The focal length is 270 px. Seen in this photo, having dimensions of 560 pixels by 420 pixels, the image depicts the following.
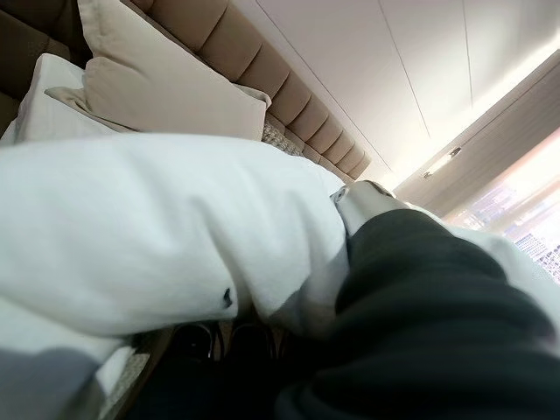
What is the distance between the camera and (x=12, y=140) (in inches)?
20.51

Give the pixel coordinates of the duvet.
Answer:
(158, 227)

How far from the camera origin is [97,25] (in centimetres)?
72.2

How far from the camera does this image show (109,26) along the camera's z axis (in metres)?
0.727
